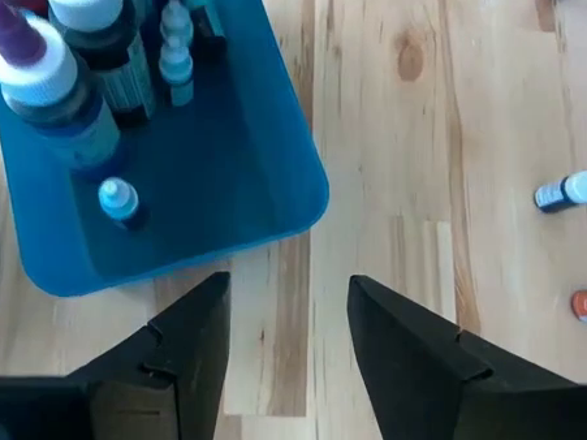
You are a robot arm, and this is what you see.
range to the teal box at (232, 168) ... 25 centimetres.
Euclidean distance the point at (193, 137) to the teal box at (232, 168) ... 3 centimetres.
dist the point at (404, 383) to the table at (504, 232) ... 22 centimetres.
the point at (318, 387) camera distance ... 23 centimetres.
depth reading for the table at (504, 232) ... 27 centimetres.
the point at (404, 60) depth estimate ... 29 centimetres.
